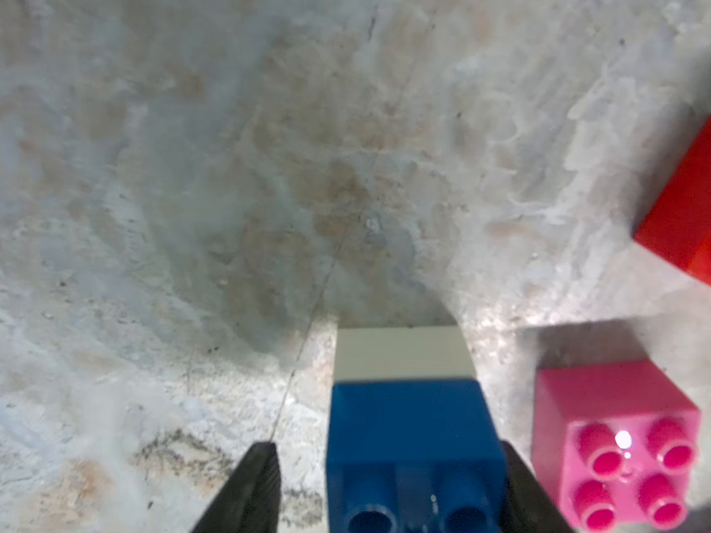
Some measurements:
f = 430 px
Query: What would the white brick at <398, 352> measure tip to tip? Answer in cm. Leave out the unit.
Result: 3
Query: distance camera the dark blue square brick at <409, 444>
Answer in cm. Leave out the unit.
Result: 8
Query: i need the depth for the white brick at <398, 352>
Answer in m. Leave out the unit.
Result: 0.10
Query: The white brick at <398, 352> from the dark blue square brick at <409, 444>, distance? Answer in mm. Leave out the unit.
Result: 25
